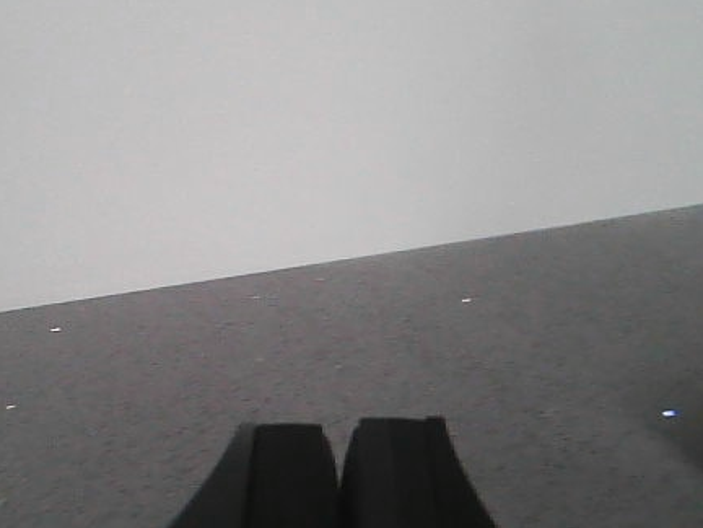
More than 30 cm between the camera and the point at 585,48?
(1) No (2) Yes
Answer:
2
For my depth test, please say which of the point at 614,418 and the point at 570,258 is the farther object.
(1) the point at 614,418 (2) the point at 570,258
Answer:
2
Report the point-to-point distance between the point at 240,496 and the point at 353,414.
(1) 61.4 cm (2) 33.7 cm
Answer:
2
What's the camera's distance to the point at 240,496?
(1) 5.8 cm (2) 9.4 cm
Answer:
2
How far from the camera would you say the point at 353,414 is?
(1) 70.0 cm (2) 26.1 cm (3) 15.9 cm (4) 42.7 cm
Answer:
4
is the point at 414,220 closer than 50 cm to the camera
(1) Yes (2) No
Answer:
2
Distance of the point at 612,281 from the lens?
(1) 57.5 cm (2) 12.5 cm (3) 26.8 cm (4) 5.8 cm
Answer:
1
Measure the straight-line distance from the point at 585,48 to the point at 612,281.
(1) 31.9 cm (2) 20.3 cm
Answer:
2
